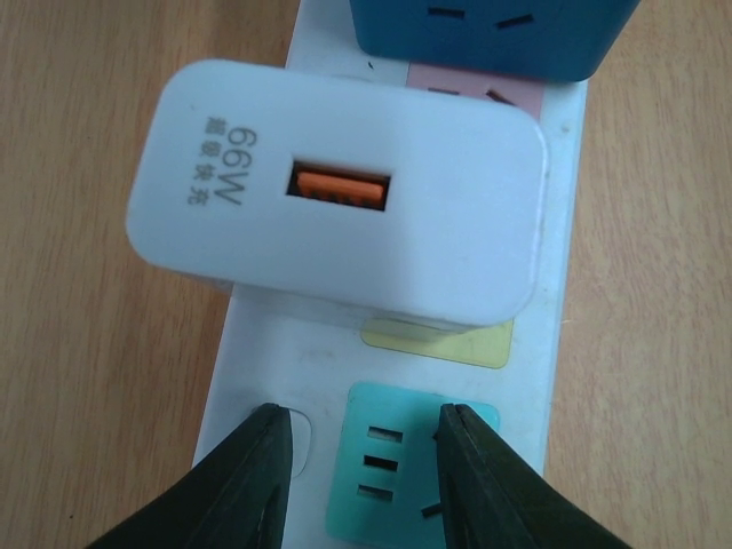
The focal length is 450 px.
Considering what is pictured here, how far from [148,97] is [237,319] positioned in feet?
0.321

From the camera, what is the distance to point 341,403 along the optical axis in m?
0.100

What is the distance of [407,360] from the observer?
102mm

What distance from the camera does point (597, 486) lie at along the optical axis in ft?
0.409

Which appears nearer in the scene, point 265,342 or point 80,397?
point 265,342

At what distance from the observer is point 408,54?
0.348ft

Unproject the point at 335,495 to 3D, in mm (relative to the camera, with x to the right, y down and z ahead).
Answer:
(-6, 49, 97)

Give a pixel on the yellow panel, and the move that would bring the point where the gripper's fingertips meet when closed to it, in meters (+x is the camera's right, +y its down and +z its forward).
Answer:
(459,342), offset (0.021, -0.017, 0.007)

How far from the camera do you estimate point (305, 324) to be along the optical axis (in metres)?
0.103

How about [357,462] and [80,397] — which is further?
[80,397]

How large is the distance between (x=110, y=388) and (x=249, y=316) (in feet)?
0.211

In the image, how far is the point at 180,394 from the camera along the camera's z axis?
0.134 meters

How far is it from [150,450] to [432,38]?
0.134 metres

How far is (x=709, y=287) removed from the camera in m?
0.134

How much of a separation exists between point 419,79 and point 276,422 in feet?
0.286

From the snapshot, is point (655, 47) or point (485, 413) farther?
point (655, 47)

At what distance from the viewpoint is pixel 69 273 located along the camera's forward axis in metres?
0.142

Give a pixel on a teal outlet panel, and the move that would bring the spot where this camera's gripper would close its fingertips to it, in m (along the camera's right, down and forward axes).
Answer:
[382,456], offset (0.004, 0.007, 0.003)

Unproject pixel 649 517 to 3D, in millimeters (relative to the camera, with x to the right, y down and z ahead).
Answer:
(79, 68, 123)
